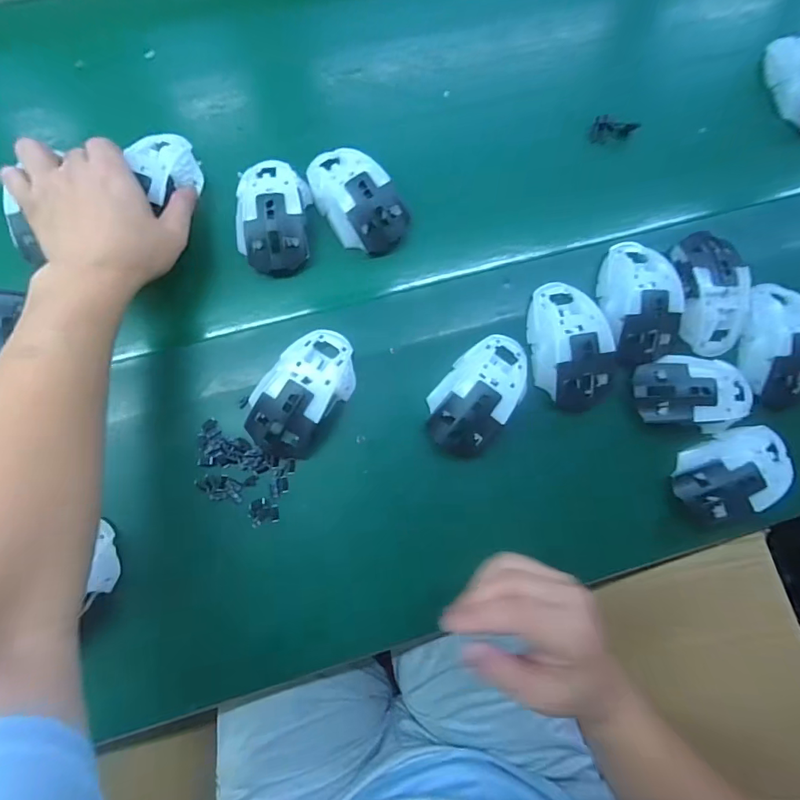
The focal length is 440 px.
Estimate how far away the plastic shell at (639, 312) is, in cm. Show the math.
Endpoints: (633, 241), (633, 367)
Real size ≈ 11.6 cm
Apparent size = 367 - 241 = 126 px
Depth = focal length · real size / apparent size = 440 · 11.6 / 126 = 40.5 cm
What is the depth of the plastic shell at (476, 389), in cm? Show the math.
Endpoints: (521, 345), (437, 448)
Real size ≈ 11.8 cm
Apparent size = √((521 - 437)² + (448 - 345)²) = 133 px
Depth = focal length · real size / apparent size = 440 · 11.8 / 133 = 39.0 cm
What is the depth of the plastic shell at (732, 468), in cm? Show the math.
Endpoints: (678, 502), (788, 451)
Real size ≈ 10.9 cm
Apparent size = √((788 - 678)² + (502 - 451)²) = 121 px
Depth = focal length · real size / apparent size = 440 · 10.9 / 121 = 39.6 cm
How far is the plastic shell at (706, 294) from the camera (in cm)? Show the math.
Endpoints: (701, 231), (717, 358)
Real size ≈ 12.1 cm
Apparent size = √((717 - 701)² + (358 - 231)²) = 128 px
Depth = focal length · real size / apparent size = 440 · 12.1 / 128 = 41.6 cm
